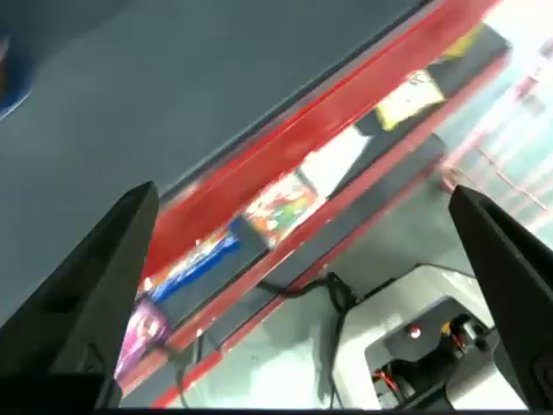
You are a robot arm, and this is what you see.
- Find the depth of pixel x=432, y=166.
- 1.107 meters.
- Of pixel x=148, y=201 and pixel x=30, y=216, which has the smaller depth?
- Pixel x=148, y=201.
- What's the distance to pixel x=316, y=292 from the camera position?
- 1.046 meters.
